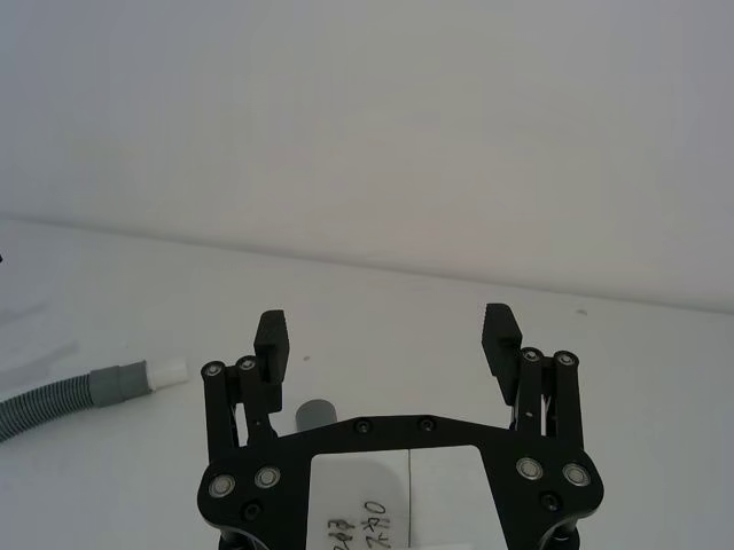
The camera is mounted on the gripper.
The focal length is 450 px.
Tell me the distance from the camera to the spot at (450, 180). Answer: Approx. 40.7cm
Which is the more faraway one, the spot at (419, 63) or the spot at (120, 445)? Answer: The spot at (419, 63)
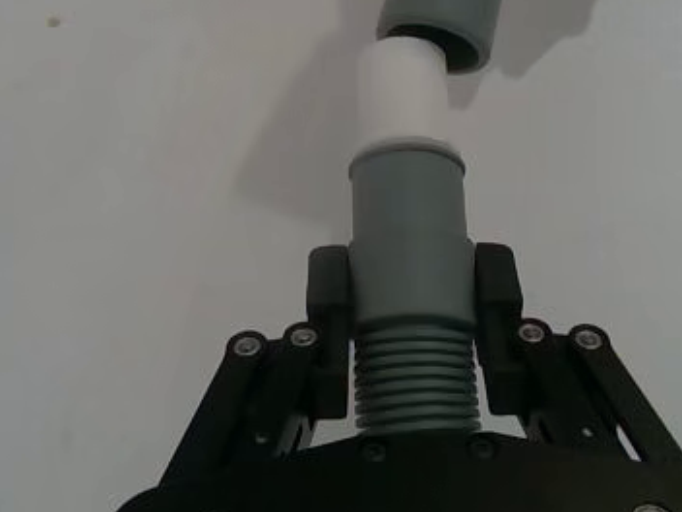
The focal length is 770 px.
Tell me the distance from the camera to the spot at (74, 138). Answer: Approx. 28.4cm
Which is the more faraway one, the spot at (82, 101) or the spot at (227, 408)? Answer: The spot at (82, 101)
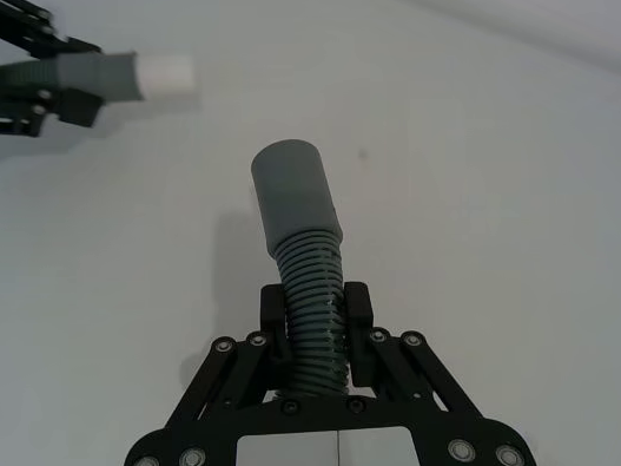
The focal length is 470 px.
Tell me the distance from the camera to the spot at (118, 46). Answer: Approx. 24.0cm
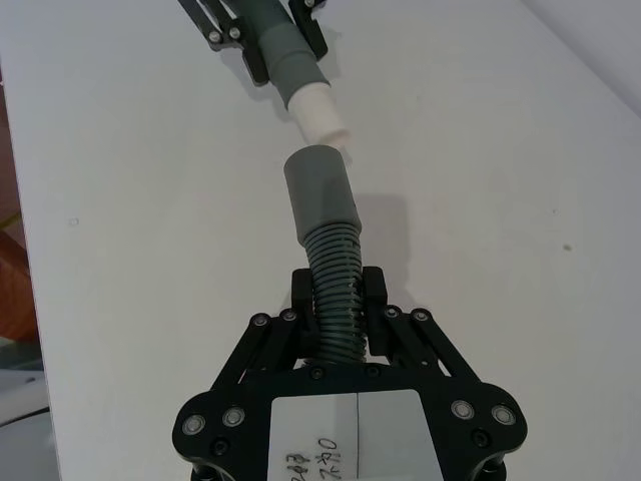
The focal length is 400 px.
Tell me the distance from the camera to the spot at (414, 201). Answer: Approx. 24.4cm
